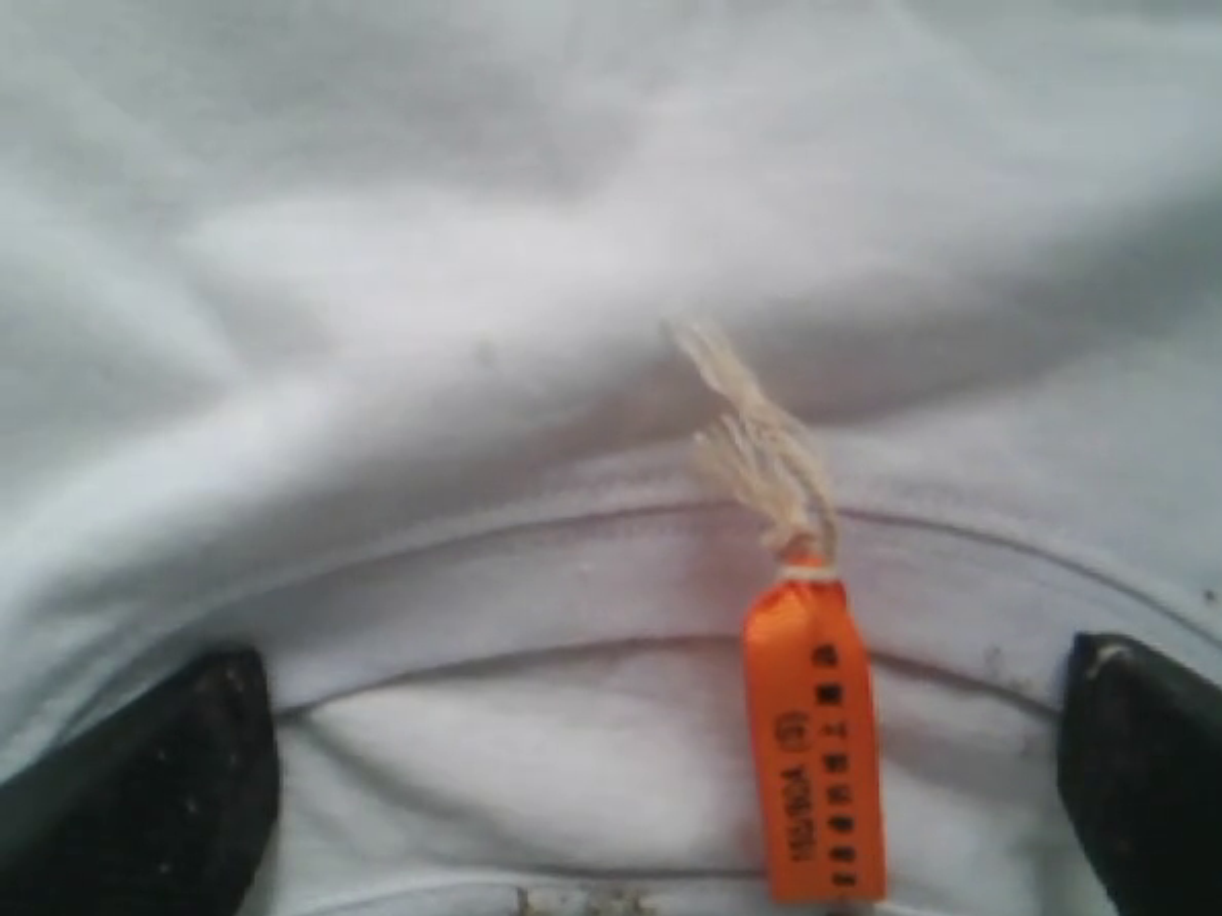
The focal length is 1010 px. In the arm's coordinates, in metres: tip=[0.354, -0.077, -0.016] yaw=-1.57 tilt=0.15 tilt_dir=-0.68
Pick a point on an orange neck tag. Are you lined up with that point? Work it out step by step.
Orange neck tag: at (816, 746)
Where the gripper would land: (662, 695)
Offset right in the image ≈ 0.016 m
Offset up in the image ≈ 0.000 m
Image right, in the arm's axes = (cos(yaw), sin(yaw)) = (cos(-1.57), sin(-1.57)) = (0.001, -1.000)
Image up, in the arm's axes = (-sin(yaw), cos(yaw)) = (1.000, 0.001)
Move = offset right · image right + offset up · image up = 0.016 · (0.001, -1.000) + 0.000 · (1.000, 0.001) = (0.000, -0.016) m
New position = tip + move = (0.354, -0.077) + (0.000, -0.016) = (0.354, -0.093) m
Length of the move = √(0.000² + (-0.016)²) = 0.016 m
Lined up (within 0.02 m)? 0.016 < 0.02, so yes
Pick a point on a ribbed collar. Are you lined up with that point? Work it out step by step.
Ribbed collar: at (516, 619)
Where the gripper would land: (662, 695)
Offset right in the image ≈ -0.017 m
Offset up in the image ≈ 0.010 m
Image right, in the arm's axes = (cos(yaw), sin(yaw)) = (cos(-1.57), sin(-1.57)) = (0.001, -1.000)
Image up, in the arm's axes = (-sin(yaw), cos(yaw)) = (1.000, 0.001)
Move = offset right · image right + offset up · image up = -0.017 · (0.001, -1.000) + 0.010 · (1.000, 0.001) = (0.010, 0.017) m
New position = tip + move = (0.354, -0.077) + (0.010, 0.017) = (0.364, -0.060) m
Length of the move = √(0.010² + 0.017²) = 0.01972 m
Lined up (within 0.02 m)? 0.01972 < 0.02, so yes
